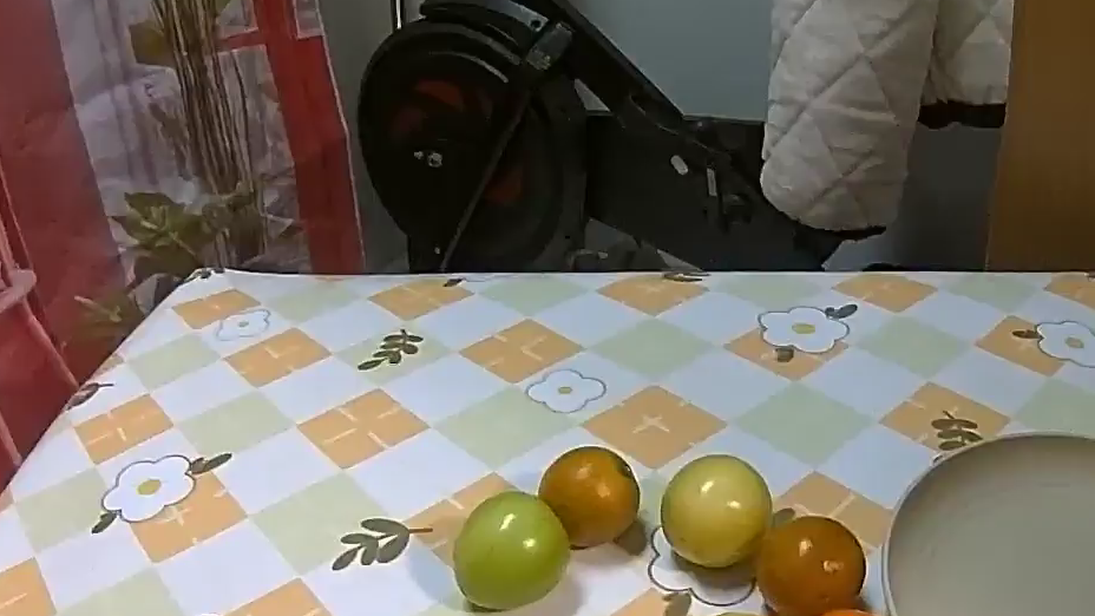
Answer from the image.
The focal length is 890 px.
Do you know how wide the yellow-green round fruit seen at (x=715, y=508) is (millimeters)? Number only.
46

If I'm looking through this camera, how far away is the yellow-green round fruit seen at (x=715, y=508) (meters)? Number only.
0.352

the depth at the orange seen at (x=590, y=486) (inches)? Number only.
14.6

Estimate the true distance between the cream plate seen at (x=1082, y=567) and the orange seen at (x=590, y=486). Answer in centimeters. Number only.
22.6

